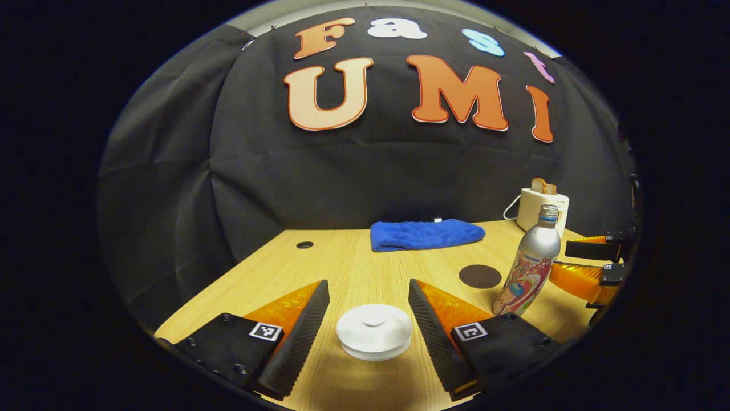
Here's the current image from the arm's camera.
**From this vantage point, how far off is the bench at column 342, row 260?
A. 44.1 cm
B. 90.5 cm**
A

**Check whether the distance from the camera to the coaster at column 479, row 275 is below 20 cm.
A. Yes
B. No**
B

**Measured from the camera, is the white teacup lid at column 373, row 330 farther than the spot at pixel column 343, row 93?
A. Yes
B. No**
B

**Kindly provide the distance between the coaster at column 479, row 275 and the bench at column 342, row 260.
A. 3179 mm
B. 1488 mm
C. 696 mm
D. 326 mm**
D

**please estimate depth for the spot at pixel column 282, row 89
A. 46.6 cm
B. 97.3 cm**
A

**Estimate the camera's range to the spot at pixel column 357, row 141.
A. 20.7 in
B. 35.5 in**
A

